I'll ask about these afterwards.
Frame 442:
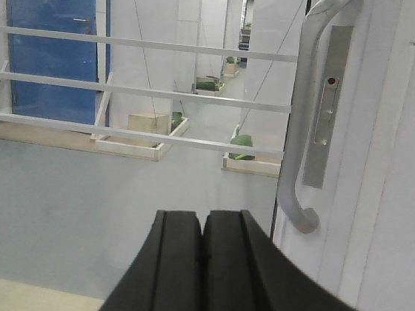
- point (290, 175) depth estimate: 0.460 meters
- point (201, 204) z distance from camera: 0.565 meters
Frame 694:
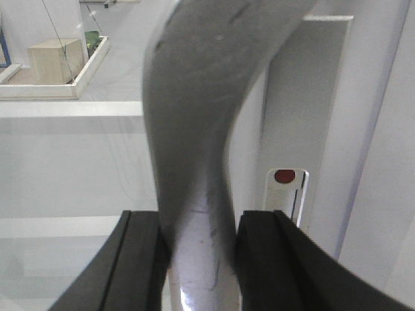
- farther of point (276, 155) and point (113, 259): point (276, 155)
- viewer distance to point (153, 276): 0.084 meters
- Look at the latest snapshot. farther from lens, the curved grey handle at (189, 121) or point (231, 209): point (231, 209)
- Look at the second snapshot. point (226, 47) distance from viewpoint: 0.066 meters
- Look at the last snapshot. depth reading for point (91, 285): 0.079 meters
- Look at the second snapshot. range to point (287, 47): 0.170 meters
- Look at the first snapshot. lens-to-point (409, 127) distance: 0.471 meters
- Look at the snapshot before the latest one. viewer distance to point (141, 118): 0.537 meters
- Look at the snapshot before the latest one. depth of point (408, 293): 0.541 meters
